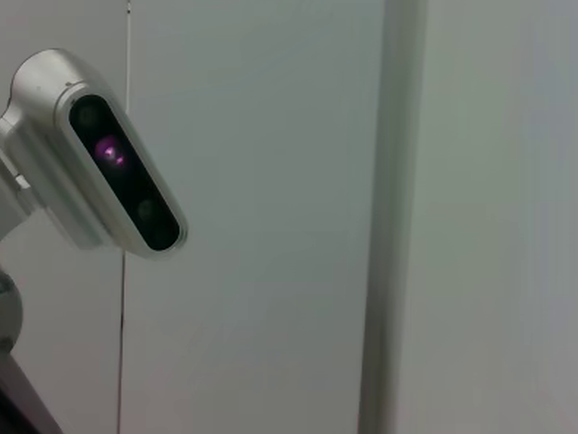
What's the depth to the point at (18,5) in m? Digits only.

1.36

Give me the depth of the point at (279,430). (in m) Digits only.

1.49

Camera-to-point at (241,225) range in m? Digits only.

1.42

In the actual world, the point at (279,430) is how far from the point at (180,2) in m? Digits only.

0.71

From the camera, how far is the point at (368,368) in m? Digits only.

1.46

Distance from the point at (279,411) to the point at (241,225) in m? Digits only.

0.32

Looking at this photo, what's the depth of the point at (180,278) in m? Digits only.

1.45

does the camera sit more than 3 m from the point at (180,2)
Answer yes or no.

no

